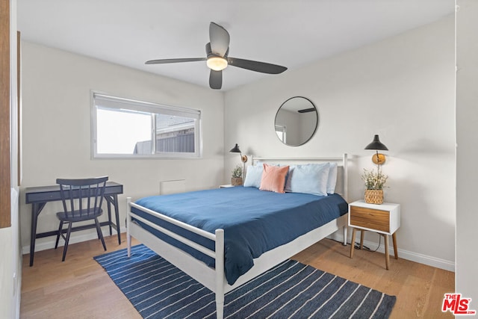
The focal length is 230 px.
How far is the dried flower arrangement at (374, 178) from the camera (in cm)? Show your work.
Edge pixels: (361, 177), (388, 177)
Physical span ≈ 30.9 cm
Span in pixels = 388 - 361 = 27 px
Distance = focal length · physical span / span in pixels = 230 · 30.9 / 27 = 263.2 cm
